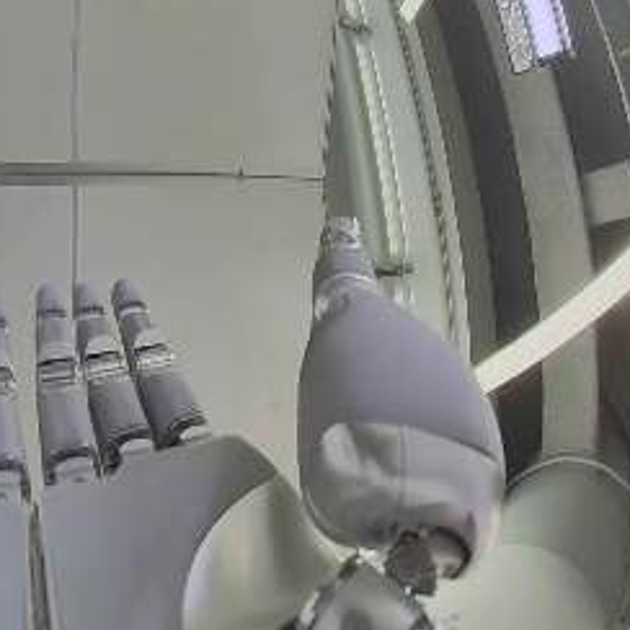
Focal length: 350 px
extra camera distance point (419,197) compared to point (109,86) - 4.3 feet
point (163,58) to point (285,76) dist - 1.5 feet
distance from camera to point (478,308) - 6.2 feet
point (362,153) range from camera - 7.2 feet
